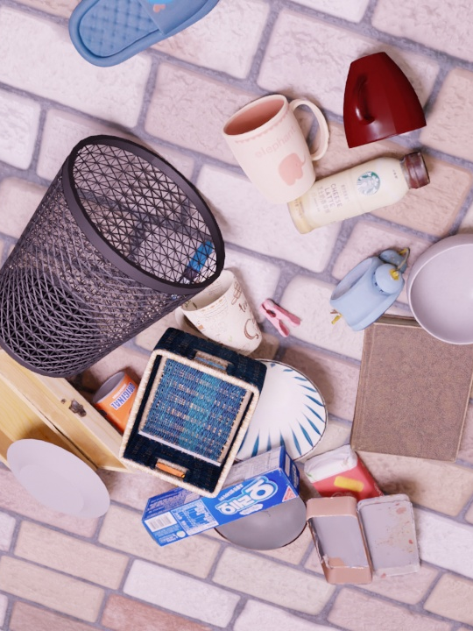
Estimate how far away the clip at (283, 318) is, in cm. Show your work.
Opposite edges: (260, 304), (290, 332)
Actual size ≈ 5.4 cm
Size in the image = sqrt((290 - 260)^2 + (332 - 304)^2) = 41 px
Focal length ≈ 800 px
Distance from the camera = focal length * actual size / size in the image = 800 * 5.4 / 41 = 105.4 cm
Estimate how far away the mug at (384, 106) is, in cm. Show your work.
Opposite edges: (366, 55), (390, 137)
Actual size ≈ 9.3 cm
Size in the image = sqrt((390 - 366)^2 + (137 - 55)^2) = 85 px
Distance from the camera = focal length * actual size / size in the image = 800 * 9.3 / 85 = 87.5 cm
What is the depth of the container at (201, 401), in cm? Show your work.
Opposite edges: (216, 342), (162, 479)
Actual size ≈ 19.0 cm
Size in the image = sqrt((216 - 162)^2 + (479 - 342)^2) = 147 px
Distance from the camera = focal length * actual size / size in the image = 800 * 19.0 / 147 = 103.4 cm
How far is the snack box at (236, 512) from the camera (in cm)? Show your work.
Opposite edges: (147, 532), (299, 473)
Actual size ≈ 22.5 cm
Size in the image = sqrt((299 - 147)^2 + (532 - 473)^2) = 163 px
Distance from the camera = focal length * actual size / size in the image = 800 * 22.5 / 163 = 110.4 cm
